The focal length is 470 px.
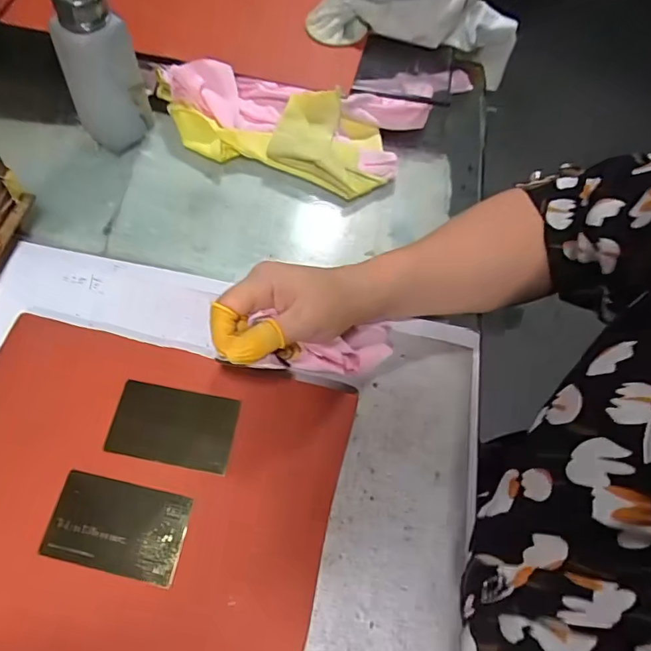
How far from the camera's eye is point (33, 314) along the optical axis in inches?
13.47

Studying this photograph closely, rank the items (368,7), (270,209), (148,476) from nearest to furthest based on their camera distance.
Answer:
(148,476), (270,209), (368,7)

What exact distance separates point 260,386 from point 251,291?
0.243 feet

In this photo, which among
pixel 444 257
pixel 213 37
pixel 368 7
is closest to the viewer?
pixel 444 257

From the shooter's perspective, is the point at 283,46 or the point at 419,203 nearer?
the point at 419,203

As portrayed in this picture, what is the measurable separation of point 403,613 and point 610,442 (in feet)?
0.540

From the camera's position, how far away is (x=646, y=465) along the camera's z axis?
0.631 ft

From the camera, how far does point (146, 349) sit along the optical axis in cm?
33.8

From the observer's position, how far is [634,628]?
0.163 metres

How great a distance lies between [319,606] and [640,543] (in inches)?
6.86

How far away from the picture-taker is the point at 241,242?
412mm

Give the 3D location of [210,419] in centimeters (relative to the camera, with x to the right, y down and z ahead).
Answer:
(-8.2, 6.6, 31.7)

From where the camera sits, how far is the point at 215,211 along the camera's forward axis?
0.426m

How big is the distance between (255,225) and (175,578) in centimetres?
29.0

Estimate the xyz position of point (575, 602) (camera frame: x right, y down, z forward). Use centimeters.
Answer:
(9.1, 10.3, 18.3)

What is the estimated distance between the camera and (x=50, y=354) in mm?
326

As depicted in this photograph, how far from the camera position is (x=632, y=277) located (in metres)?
0.285

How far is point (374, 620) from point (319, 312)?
0.618ft

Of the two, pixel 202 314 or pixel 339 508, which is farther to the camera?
pixel 202 314

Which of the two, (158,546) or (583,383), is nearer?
(583,383)

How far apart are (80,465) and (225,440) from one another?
0.098 metres

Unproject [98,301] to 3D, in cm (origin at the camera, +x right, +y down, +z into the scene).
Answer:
(-18.4, -1.9, 35.9)

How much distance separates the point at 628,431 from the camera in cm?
20.1
